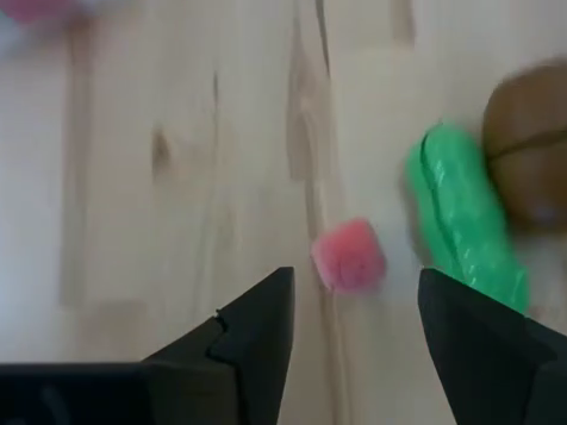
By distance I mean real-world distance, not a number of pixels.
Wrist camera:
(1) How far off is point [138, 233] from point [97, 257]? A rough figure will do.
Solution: Approximately 2 cm.
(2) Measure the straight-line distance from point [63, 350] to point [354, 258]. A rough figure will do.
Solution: Roughly 14 cm in a straight line.
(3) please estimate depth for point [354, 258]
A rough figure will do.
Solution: 16 cm from the camera.
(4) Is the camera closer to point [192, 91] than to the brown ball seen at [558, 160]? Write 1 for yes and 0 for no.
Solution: 0
